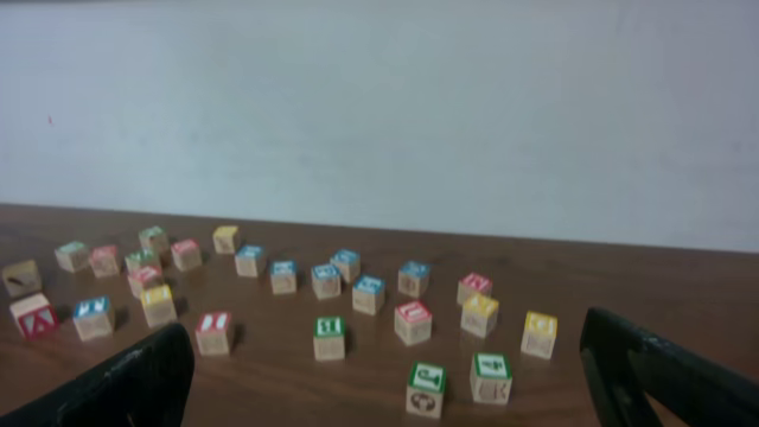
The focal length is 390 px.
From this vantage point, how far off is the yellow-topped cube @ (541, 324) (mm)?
395
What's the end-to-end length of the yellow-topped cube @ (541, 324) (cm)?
4.2
